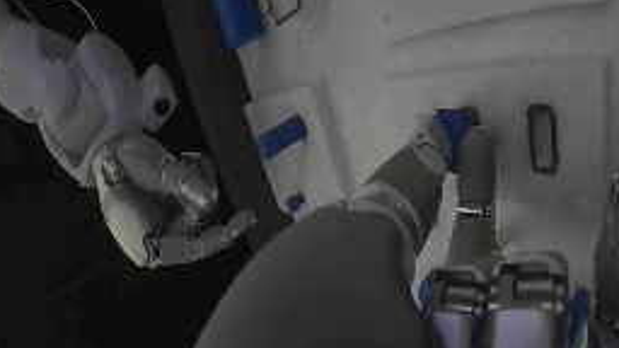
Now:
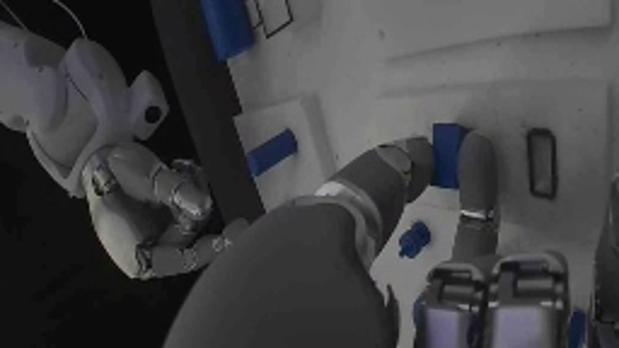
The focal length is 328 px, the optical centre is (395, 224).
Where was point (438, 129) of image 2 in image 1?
[442, 114]
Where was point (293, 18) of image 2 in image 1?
[302, 4]
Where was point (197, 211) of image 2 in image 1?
[203, 202]
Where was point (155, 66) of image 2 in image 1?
[166, 59]
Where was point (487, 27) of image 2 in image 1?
[487, 7]
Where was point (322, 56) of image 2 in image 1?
[330, 42]
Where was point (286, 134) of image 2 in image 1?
[295, 119]
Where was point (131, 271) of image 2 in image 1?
[139, 260]
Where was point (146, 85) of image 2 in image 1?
[155, 79]
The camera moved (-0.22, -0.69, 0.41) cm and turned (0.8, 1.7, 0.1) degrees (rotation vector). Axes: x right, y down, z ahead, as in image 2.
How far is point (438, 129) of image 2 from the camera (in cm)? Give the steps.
Same point in image 1: (442, 114)
Lens distortion: too large to triangulate
Depth by eye ≈ 14.2 cm
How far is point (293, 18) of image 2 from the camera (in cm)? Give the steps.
Same point in image 1: (302, 4)
Lens distortion: too large to triangulate
Depth by eye ≈ 17.1 cm
